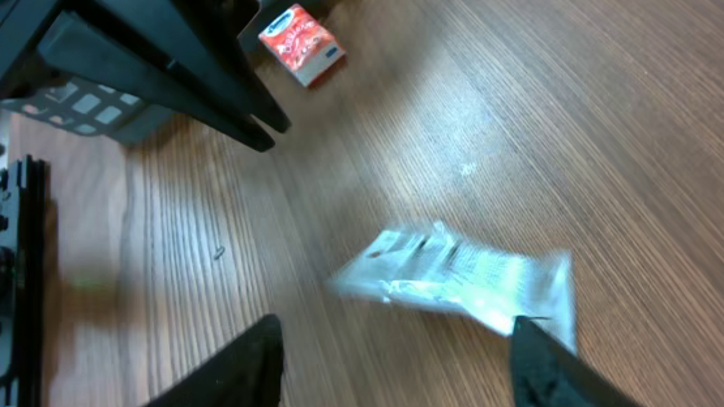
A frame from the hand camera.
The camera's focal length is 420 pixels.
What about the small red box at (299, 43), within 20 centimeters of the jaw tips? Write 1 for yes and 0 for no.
0
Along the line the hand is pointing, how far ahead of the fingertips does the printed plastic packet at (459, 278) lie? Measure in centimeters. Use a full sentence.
In the gripper's forward direction, the gap from the tips to the printed plastic packet at (459, 278) measures 16.3 centimeters.
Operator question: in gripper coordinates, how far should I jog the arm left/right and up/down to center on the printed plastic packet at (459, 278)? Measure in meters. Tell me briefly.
It's 0.042 meters right and 0.109 meters down.
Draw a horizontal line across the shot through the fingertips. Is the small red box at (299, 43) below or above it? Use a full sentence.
In the shot, the small red box at (299, 43) is above the fingertips.
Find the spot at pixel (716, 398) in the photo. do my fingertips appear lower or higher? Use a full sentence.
The fingertips are higher in the photo.
